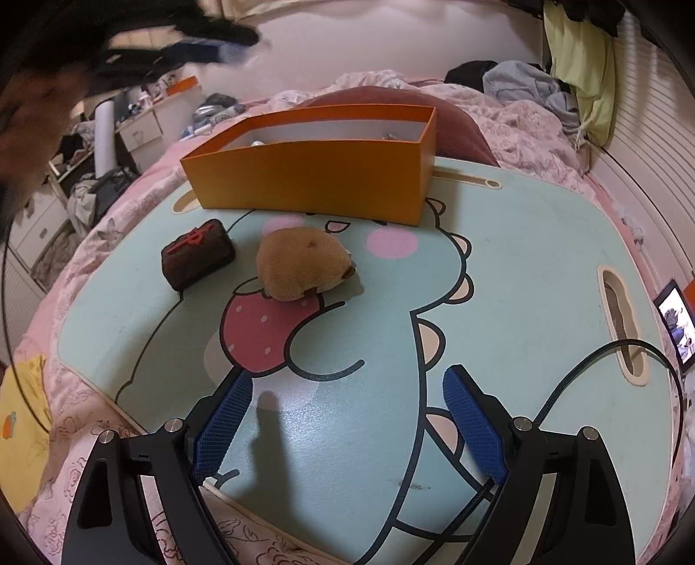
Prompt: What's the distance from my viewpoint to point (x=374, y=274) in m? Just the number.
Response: 0.167

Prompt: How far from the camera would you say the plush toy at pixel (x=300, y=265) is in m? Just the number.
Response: 0.139

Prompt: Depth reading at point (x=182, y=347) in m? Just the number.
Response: 0.148

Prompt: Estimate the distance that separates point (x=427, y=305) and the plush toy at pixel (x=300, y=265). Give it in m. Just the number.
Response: 0.074

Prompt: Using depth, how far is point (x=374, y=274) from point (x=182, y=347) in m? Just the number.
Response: 0.134

